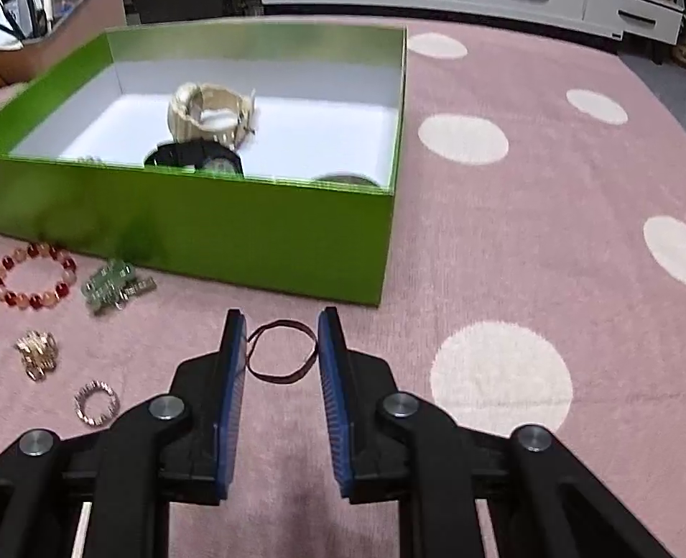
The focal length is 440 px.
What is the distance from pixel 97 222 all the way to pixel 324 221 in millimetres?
127

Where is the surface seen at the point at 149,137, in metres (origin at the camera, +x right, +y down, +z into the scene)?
(-0.156, -0.112, 0.320)

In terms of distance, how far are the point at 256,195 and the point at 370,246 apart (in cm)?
5.3

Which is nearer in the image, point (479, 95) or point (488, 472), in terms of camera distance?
point (488, 472)

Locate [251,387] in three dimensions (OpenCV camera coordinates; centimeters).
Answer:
(-4.1, 5.0, 19.5)

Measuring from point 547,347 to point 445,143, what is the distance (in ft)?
0.589

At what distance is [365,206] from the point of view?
0.174 m

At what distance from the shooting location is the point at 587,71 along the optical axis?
437 millimetres

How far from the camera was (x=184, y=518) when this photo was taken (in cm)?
15.4

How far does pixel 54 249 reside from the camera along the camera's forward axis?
0.236 m

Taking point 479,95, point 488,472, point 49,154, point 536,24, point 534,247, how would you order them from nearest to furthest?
point 488,472 → point 534,247 → point 49,154 → point 479,95 → point 536,24

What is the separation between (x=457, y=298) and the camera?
230 millimetres

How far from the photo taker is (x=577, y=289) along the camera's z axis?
23.3 cm

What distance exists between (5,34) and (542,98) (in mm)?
598

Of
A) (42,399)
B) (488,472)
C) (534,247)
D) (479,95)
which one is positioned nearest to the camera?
(488,472)

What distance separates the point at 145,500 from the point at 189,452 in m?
0.016

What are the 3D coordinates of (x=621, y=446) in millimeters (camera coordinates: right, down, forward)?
(136, 85, 172)

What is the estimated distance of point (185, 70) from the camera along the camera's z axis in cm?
34.4

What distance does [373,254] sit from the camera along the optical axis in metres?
0.195

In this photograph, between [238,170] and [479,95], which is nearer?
[238,170]

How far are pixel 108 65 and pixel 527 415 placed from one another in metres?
0.427

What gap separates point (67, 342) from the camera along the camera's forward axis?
201 millimetres

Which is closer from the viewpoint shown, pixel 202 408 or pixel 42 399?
pixel 202 408
